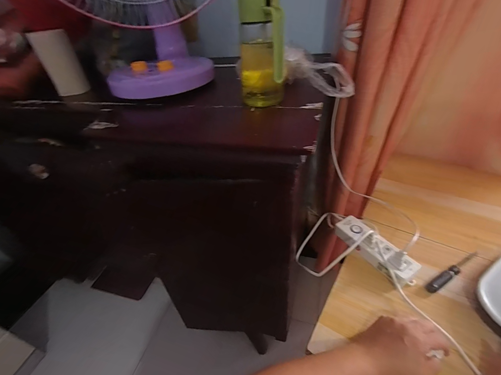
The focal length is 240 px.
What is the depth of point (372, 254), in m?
0.495
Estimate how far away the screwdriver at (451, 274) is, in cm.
47.9
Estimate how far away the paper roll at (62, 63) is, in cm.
54.5
